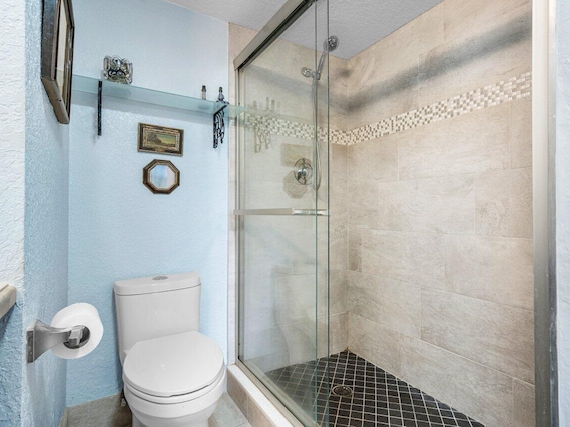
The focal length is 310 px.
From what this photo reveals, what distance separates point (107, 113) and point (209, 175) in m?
0.63

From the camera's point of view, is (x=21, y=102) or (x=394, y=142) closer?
(x=21, y=102)

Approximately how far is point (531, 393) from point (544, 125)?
4.53 feet

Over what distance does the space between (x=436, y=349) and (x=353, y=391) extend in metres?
0.57

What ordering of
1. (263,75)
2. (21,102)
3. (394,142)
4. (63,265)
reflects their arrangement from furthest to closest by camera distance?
(394,142) > (263,75) > (63,265) > (21,102)

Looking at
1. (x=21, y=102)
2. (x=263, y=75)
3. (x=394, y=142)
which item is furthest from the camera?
(x=394, y=142)

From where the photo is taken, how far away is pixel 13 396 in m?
0.60

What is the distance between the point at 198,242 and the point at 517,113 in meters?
1.86

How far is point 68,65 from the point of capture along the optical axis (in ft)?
3.94

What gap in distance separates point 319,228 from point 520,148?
1.06 meters

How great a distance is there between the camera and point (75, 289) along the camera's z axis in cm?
164

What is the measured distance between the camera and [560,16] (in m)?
0.59

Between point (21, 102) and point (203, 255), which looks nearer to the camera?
point (21, 102)

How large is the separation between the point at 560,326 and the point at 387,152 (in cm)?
173

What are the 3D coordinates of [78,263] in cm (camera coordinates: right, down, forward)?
(-106, 26, 165)

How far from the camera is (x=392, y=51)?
2.15 meters

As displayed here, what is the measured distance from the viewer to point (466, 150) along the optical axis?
169 centimetres

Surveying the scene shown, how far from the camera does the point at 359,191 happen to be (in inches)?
95.2

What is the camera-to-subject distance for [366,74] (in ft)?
7.78

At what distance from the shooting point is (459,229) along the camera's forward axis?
1715mm

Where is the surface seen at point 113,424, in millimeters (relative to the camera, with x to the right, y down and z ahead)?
(-883, 1094, 1642)

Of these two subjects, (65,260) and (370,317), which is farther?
(370,317)

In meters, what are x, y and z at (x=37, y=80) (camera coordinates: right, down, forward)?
(-0.57, -0.31, 0.75)
